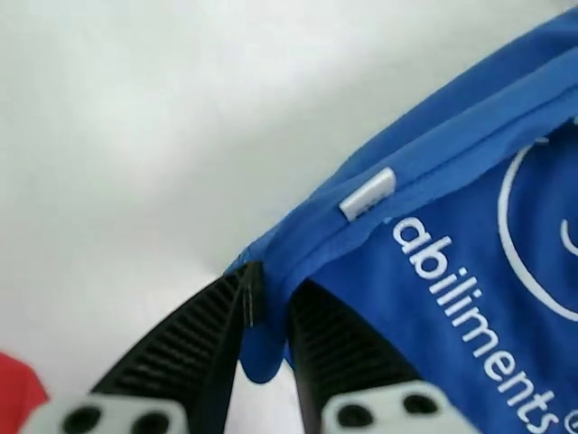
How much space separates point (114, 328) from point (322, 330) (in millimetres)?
149

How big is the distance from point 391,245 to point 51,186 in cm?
16.4

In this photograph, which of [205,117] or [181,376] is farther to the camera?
[205,117]

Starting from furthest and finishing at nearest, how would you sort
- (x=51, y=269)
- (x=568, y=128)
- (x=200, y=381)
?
1. (x=51, y=269)
2. (x=568, y=128)
3. (x=200, y=381)

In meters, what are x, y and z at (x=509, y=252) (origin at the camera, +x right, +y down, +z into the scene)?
(0.097, 0.016, 0.180)

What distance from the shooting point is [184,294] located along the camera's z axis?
0.201m

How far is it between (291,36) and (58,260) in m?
0.156

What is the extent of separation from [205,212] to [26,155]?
0.301 feet

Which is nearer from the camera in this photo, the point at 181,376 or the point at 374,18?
the point at 181,376

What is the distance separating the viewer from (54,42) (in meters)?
0.186

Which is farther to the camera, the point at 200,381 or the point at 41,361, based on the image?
the point at 41,361

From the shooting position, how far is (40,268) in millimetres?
208

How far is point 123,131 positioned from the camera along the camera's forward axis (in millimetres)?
190

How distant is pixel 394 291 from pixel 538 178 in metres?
0.077

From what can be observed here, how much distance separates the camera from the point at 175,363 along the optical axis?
8.9 centimetres

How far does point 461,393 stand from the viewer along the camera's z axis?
0.188 m

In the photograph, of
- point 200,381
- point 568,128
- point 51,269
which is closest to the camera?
point 200,381

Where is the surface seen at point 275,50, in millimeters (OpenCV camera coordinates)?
(-5, -72, 176)

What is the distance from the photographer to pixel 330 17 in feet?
0.562

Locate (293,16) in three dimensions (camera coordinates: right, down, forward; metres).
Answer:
(0.002, -0.084, 0.173)

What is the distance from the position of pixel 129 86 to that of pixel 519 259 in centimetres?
19.0

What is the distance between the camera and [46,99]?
0.192m

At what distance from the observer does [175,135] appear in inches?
7.39
